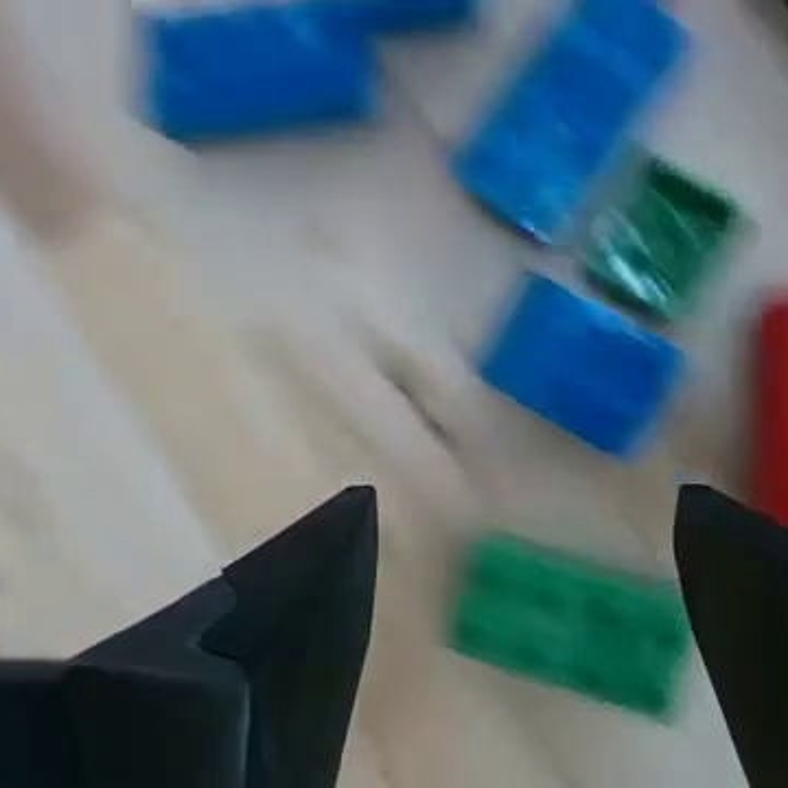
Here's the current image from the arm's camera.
Prompt: Is the claim 'the green block at (x=565, y=622) is not on the left side of the photo' correct?
Response: yes

Prompt: If you counted objects on each side of the photo's vertical midline, which side's count, left or right, would include the green block at (x=565, y=622)?
Response: right

